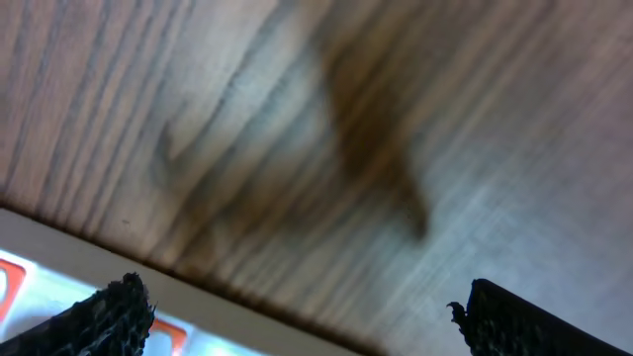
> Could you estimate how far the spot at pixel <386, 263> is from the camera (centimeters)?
12.0 cm
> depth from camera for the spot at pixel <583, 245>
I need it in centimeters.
11.5 cm
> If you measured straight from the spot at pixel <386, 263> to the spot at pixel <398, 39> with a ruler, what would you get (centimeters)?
7.7 cm
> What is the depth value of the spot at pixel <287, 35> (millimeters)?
96 mm
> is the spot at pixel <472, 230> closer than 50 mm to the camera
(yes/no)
no
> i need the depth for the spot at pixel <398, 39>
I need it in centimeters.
9.5 cm
